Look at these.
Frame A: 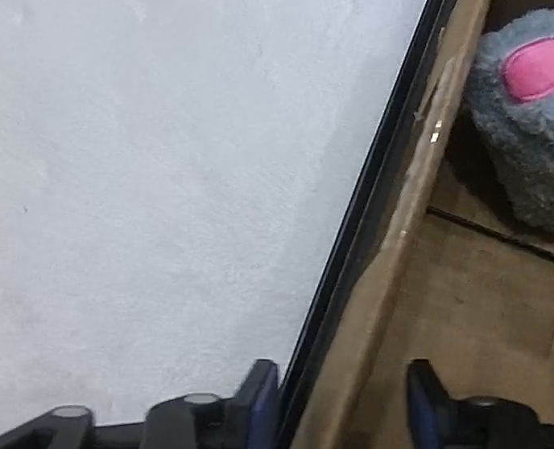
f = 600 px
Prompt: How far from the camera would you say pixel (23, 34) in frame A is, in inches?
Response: 11.0 inches

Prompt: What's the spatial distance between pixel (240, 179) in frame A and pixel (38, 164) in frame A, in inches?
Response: 3.6 inches

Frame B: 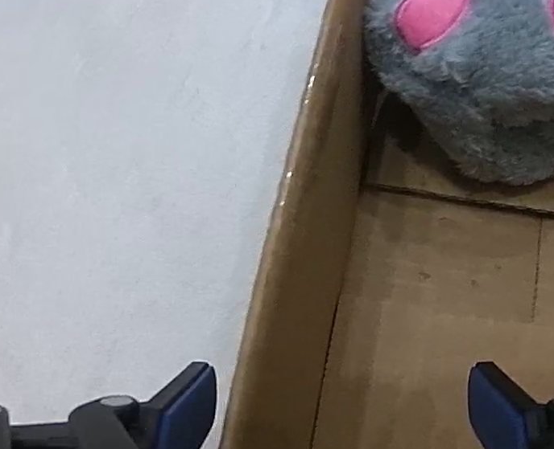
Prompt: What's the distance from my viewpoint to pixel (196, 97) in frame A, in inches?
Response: 10.1 inches

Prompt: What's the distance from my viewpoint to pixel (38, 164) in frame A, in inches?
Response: 9.8 inches

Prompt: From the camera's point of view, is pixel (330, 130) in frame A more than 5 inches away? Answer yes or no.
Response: yes

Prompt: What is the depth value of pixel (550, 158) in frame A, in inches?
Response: 6.7 inches

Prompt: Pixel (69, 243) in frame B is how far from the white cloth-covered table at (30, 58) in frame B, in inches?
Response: 4.6 inches

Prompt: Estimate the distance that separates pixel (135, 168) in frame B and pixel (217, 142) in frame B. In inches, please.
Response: 1.5 inches

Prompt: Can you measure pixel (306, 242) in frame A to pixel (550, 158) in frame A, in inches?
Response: 3.9 inches

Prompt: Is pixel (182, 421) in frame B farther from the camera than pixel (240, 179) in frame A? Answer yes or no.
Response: no

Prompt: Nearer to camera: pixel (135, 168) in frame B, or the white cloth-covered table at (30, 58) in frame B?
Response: pixel (135, 168) in frame B

